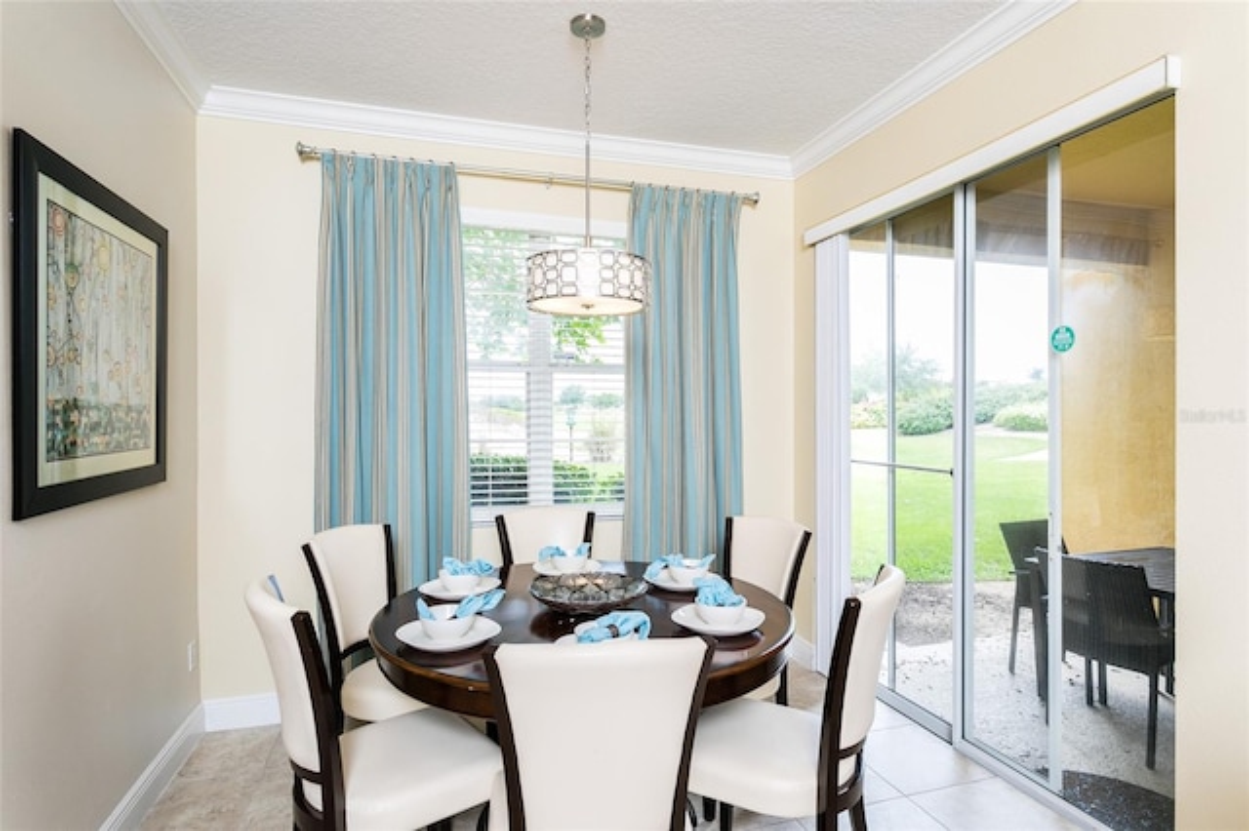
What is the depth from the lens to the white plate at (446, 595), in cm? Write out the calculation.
Edge pixels: (416, 588), (499, 587)
Real span across the line of sight ≈ 28.1 cm
Span in pixels = √((499 − 416)² + (588 − 587)²) = 83 px
Focal length ≈ 660 px
Depth = focal length × real span ÷ span in pixels = 660 × 28.1 ÷ 83 = 223.4 cm
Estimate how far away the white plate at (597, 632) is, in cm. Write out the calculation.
Edge pixels: (559, 637), (647, 629)
Real span across the line of sight ≈ 22.6 cm
Span in pixels = √((647 − 559)² + (637 − 629)²) = 88 px
Depth = focal length × real span ÷ span in pixels = 660 × 22.6 ÷ 88 = 169.5 cm
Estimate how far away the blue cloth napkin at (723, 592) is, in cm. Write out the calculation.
Edge pixels: (695, 596), (745, 602)
Real span across the line of sight ≈ 14.7 cm
Span in pixels = √((745 − 695)² + (602 − 596)²) = 50 px
Depth = focal length × real span ÷ span in pixels = 660 × 14.7 ÷ 50 = 194.0 cm
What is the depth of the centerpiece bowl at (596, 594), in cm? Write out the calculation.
Edge pixels: (531, 594), (648, 588)
Real span across the line of sight ≈ 36.2 cm
Span in pixels = √((648 − 531)² + (594 − 588)²) = 117 px
Depth = focal length × real span ÷ span in pixels = 660 × 36.2 ÷ 117 = 204.2 cm
